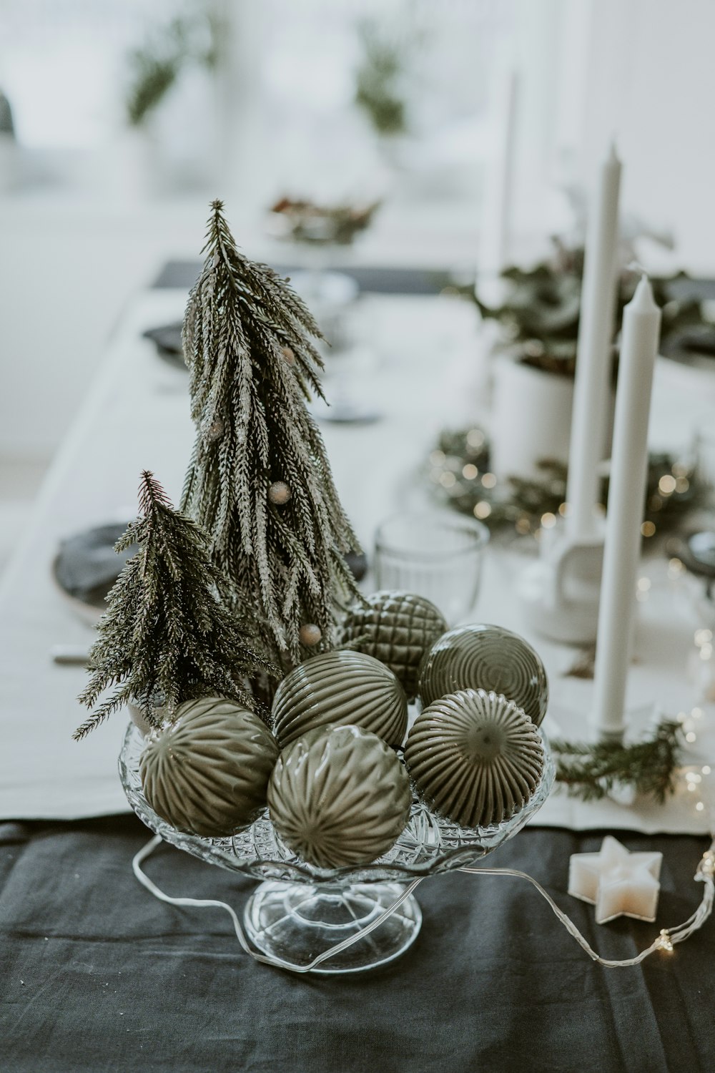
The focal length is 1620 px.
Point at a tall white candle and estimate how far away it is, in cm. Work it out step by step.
Position in the image: (625, 511)
Edge pixels: (605, 736), (644, 276)
Size in pixels = √((644 - 605)² + (736 - 276)²) = 462 px
Real size ≈ 30.0 cm
Distance from the camera = focal length × real size / size in pixels = 1620 × 30.0 / 462 = 105.2 cm
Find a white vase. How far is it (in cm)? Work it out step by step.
Position in the image: (528, 418)
Edge pixels: (526, 478), (530, 365)
Size in pixels = √((530 - 526)² + (478 - 365)²) = 113 px
Real size ≈ 10.4 cm
Distance from the camera = focal length × real size / size in pixels = 1620 × 10.4 / 113 = 149.1 cm
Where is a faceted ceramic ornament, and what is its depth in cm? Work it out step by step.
Position in the image: (339, 796)
Edge pixels: (276, 827), (403, 766)
Size in pixels = √((403 - 276)² + (827 - 766)²) = 141 px
Real size ≈ 7.4 cm
Distance from the camera = focal length × real size / size in pixels = 1620 × 7.4 / 141 = 85.0 cm
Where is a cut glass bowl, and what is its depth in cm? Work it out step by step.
Position in the image: (332, 894)
Edge pixels: (141, 820), (511, 836)
Size in pixels = √((511 - 141)² + (836 - 820)²) = 370 px
Real size ≈ 21.8 cm
Distance from the camera = focal length × real size / size in pixels = 1620 × 21.8 / 370 = 95.4 cm
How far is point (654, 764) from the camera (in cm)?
109.5
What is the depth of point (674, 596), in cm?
138.2
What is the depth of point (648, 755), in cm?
109.5
